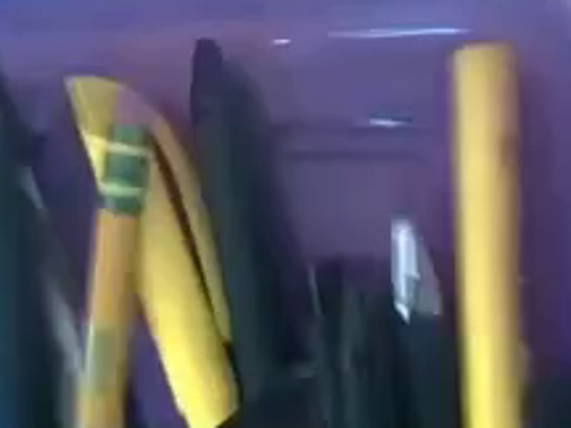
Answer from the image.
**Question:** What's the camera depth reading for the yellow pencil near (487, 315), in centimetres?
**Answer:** 12.7

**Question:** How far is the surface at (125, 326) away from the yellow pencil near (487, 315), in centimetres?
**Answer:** 6.3

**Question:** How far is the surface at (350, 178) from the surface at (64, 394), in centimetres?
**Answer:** 6.8

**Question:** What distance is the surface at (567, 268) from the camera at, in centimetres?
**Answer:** 13.4

